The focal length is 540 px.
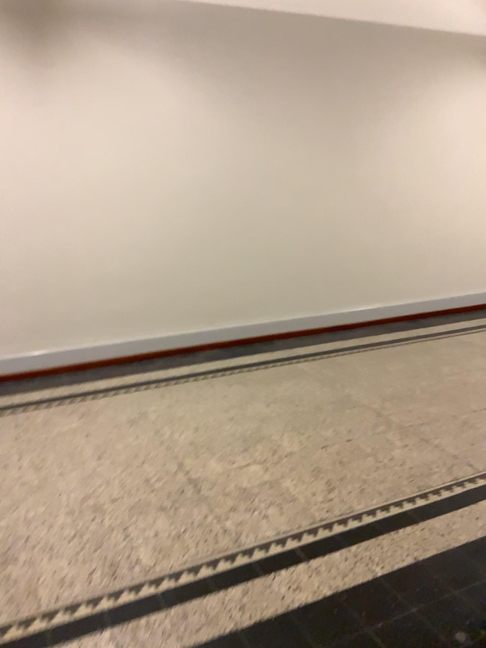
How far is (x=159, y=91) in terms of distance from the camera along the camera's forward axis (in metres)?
4.54

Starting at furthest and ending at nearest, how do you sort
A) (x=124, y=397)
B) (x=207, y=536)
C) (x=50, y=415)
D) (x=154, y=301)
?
(x=154, y=301), (x=124, y=397), (x=50, y=415), (x=207, y=536)

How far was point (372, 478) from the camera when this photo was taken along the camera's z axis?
9.26ft

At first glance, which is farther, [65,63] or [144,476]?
[65,63]

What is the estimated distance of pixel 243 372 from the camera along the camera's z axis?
4.54 meters

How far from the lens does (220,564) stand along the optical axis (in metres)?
2.20

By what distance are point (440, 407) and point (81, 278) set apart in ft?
9.95

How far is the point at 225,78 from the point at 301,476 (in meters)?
3.55

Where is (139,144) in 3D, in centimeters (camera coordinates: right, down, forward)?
(-87, -146, 456)

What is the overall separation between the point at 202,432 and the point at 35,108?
281 cm

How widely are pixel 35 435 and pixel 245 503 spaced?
156 cm

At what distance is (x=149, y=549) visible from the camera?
7.56ft

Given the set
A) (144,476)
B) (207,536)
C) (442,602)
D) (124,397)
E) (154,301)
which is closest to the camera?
(442,602)

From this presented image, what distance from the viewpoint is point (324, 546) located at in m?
2.29

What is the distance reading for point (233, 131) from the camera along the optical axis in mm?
4898

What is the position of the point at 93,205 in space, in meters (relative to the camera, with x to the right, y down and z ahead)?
(-1.24, -0.94, 4.51)

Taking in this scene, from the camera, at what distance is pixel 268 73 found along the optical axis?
16.1 ft

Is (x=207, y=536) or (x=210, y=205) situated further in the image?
(x=210, y=205)

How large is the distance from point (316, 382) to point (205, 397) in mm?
903

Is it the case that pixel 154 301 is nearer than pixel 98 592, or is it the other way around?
pixel 98 592

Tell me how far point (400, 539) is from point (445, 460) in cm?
81

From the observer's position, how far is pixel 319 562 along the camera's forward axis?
7.23ft

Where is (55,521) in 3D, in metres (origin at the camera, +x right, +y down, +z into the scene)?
(-0.87, 0.96, 2.52)
